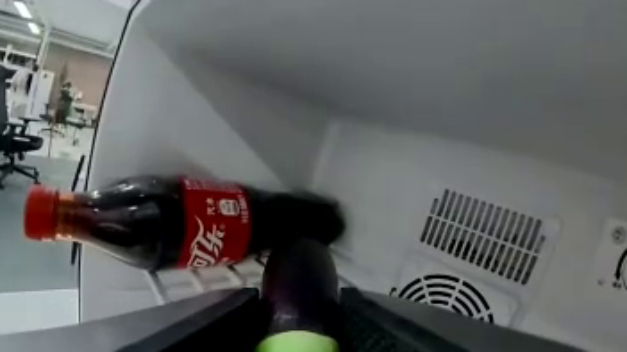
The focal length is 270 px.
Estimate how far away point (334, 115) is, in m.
0.27
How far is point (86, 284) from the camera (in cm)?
16.1
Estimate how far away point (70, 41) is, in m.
3.56
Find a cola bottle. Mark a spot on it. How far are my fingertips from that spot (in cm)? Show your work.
Where the fingertips would meet: pixel (282, 281), depth ≈ 10.7 cm
Cola bottle: pixel (174, 224), depth ≈ 14.0 cm
Ahead = object depth - fingertip depth = 14.0 - 10.7 = 3.3 cm
Right of the fingertips ≈ -6.3 cm
Down from the fingertips ≈ -1.4 cm
Total distance = √(ahead² + right² + down²) = √(3.3² + (-6.3)² + (-1.4)²) = 7.2 cm
